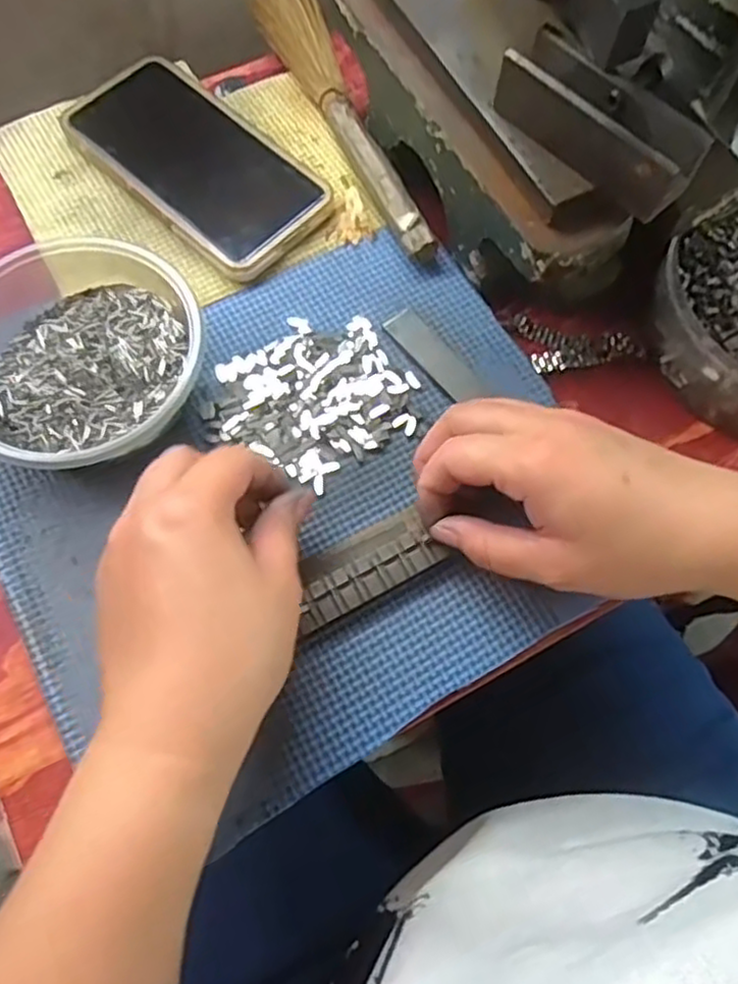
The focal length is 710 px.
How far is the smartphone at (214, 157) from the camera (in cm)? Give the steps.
Edge pixels: (102, 85), (293, 248)
Physical size across the view ~ 14.0 cm
Size in pixels = sqrt((293 - 102)**2 + (248 - 85)**2) = 251 px
Depth = focal length * physical size / size in pixels = 710 * 14.0 / 251 = 39.6 cm
